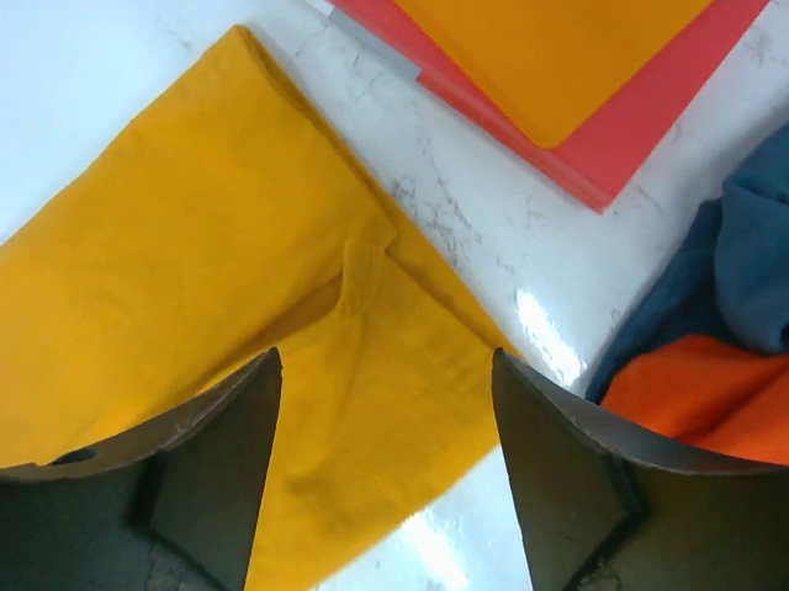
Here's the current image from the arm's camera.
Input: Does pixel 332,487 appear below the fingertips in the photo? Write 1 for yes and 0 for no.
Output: 1
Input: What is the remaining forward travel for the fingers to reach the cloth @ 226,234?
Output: 7.6 cm
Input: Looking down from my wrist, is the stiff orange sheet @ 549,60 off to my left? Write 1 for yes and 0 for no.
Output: 0
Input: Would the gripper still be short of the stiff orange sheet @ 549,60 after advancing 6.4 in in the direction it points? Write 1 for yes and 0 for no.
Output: 0
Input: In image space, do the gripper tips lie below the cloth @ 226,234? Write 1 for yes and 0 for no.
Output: 1
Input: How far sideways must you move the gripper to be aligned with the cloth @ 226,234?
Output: 7.0 cm to the left
